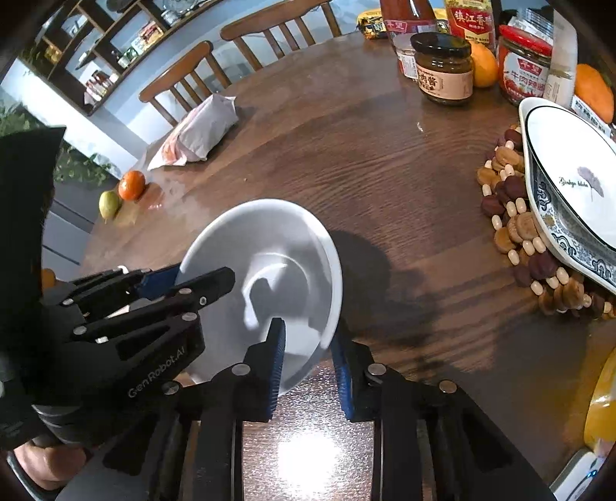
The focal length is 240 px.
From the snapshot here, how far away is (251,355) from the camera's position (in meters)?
0.089

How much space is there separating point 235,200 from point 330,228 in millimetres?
112

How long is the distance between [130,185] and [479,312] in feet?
1.682

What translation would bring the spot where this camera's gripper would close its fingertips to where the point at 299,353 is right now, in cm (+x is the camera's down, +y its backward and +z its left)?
(1.7, -0.6, 0.5)

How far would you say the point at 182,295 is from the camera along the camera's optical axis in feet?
0.361

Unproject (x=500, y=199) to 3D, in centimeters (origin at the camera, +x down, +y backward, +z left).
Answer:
(-4.2, -11.2, -12.6)

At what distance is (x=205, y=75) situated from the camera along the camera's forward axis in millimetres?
849

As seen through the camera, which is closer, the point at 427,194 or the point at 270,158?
the point at 427,194

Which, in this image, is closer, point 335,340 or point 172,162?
point 335,340

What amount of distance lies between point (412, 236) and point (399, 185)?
0.143 feet

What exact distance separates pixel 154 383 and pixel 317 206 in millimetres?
161

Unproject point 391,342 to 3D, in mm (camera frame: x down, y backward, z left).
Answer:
(46, -128, -50)

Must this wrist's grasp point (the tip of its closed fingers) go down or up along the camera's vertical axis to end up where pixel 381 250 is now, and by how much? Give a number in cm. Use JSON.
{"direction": "up", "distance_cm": 4.5}

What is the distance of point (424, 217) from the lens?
0.145 meters

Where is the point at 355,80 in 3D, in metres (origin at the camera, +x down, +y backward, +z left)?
(-0.238, -0.236, -0.064)

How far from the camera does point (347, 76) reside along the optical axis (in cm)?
24.7

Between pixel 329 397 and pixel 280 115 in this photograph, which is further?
pixel 280 115

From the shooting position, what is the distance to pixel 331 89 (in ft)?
0.803

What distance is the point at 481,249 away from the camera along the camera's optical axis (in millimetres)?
122

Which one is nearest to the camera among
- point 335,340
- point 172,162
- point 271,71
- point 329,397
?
point 335,340

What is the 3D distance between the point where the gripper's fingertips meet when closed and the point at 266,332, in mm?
42

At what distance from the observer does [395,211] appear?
6.12 inches

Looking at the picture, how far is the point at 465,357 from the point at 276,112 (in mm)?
327

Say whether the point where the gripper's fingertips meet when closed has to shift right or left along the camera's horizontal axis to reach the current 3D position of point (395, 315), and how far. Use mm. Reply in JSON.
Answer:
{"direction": "right", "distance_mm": 52}

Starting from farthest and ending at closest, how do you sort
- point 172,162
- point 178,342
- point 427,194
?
point 172,162 → point 427,194 → point 178,342

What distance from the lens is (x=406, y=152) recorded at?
6.64 inches
